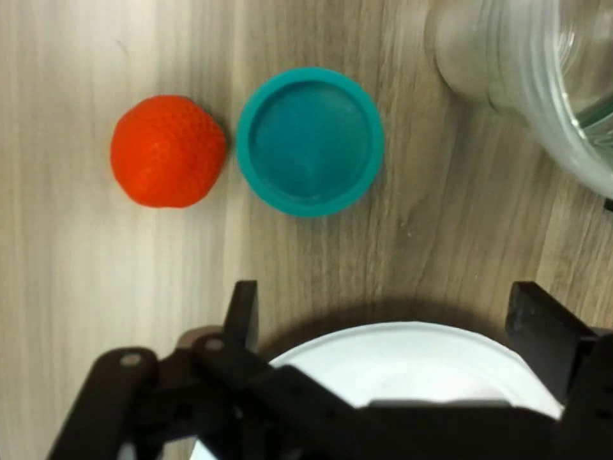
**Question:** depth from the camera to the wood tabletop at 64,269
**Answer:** Roughly 22.2 centimetres.

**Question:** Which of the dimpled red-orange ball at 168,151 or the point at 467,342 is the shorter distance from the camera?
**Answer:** The nearer one is the dimpled red-orange ball at 168,151.

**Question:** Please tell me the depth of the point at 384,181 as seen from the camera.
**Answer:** Looks like 22.3 centimetres.

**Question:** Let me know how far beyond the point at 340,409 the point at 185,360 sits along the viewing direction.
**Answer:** Looks like 2.7 centimetres.

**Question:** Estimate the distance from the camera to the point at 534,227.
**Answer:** Approximately 23.8 centimetres.

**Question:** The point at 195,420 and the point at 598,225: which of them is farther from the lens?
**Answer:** The point at 598,225 is more distant.

